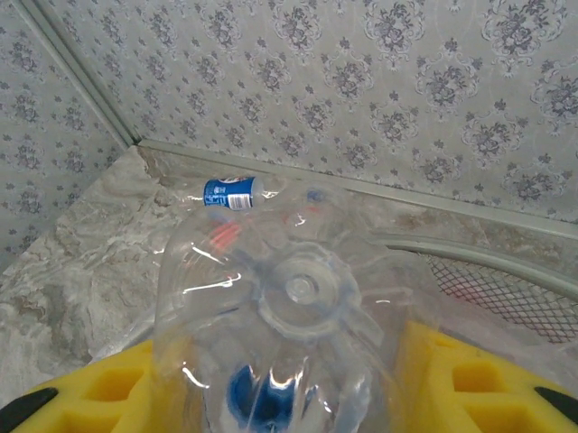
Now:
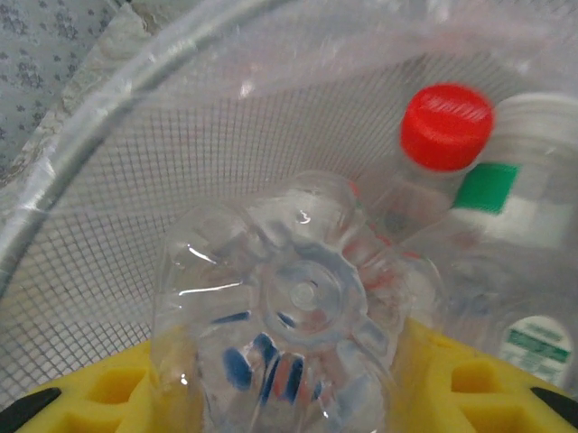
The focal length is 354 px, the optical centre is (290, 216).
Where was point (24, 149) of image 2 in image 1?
[5, 273]
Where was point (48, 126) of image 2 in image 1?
[35, 252]
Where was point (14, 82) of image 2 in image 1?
[14, 209]
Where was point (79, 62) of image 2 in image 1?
[79, 191]
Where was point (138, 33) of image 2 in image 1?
[139, 174]
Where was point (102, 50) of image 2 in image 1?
[103, 185]
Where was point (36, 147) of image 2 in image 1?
[18, 272]
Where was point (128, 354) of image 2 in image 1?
on the gripper
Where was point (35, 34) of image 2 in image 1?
[45, 168]
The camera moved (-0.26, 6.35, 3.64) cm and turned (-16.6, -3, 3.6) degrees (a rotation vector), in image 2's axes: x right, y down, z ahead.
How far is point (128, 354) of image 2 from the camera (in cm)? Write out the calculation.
Same point in image 1: it moves with the camera, so can't triangulate
Depth ≈ 7.3 cm
